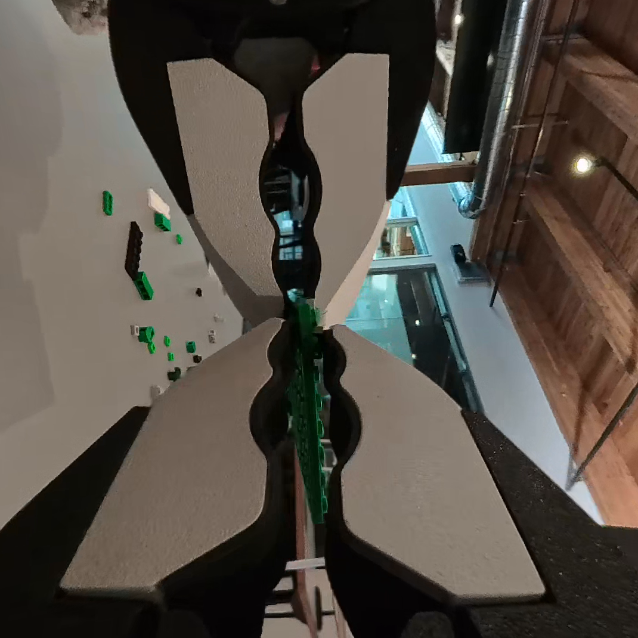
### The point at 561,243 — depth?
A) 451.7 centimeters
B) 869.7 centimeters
A

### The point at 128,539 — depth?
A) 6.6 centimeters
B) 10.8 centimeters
A

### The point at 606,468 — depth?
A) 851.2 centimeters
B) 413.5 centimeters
B

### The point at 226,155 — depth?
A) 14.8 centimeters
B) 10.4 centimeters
A

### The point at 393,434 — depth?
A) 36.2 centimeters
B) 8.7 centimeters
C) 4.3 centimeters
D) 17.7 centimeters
B

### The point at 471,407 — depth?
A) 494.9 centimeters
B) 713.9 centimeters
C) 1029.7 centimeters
A

